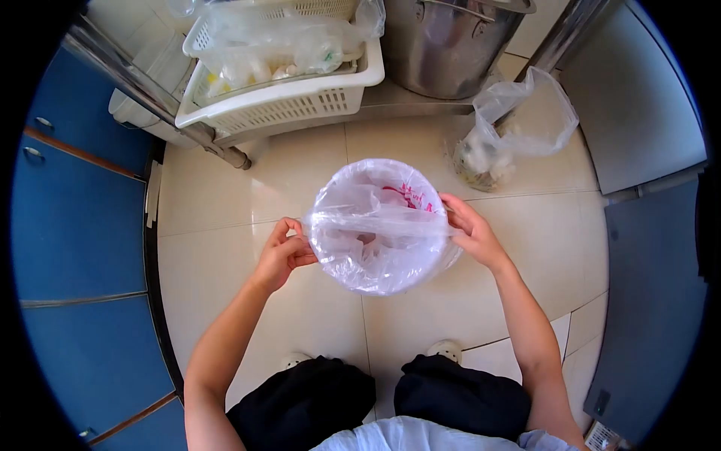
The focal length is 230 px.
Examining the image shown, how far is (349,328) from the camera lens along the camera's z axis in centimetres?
60.0

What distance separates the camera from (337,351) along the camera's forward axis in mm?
549

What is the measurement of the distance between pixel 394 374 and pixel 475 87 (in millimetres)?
688

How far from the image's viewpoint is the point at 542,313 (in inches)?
10.30

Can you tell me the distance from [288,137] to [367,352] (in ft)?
2.025

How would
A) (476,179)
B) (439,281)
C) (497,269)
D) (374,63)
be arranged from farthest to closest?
(439,281)
(476,179)
(497,269)
(374,63)

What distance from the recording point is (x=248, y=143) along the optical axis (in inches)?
22.46

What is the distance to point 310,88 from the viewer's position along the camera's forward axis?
0.849 ft

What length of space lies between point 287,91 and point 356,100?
0.132 meters

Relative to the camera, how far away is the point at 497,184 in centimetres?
50.1

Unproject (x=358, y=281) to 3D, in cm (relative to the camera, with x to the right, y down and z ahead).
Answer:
(-0.9, 8.4, 33.6)

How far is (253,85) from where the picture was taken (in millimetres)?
275

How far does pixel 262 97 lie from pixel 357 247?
28.0 centimetres

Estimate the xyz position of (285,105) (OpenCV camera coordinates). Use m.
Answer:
(-0.131, -0.199, 0.331)

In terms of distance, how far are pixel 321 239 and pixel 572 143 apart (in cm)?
87.5

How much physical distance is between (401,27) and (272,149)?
47.5cm

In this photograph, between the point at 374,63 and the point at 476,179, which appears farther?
the point at 476,179

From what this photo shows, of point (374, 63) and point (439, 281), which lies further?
point (439, 281)

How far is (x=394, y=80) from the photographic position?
39.7 cm

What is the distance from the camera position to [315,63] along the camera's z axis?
0.240m

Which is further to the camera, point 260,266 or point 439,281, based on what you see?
point 439,281

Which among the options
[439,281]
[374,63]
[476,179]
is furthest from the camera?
[439,281]

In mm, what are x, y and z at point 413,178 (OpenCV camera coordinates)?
(79, -76, 364)
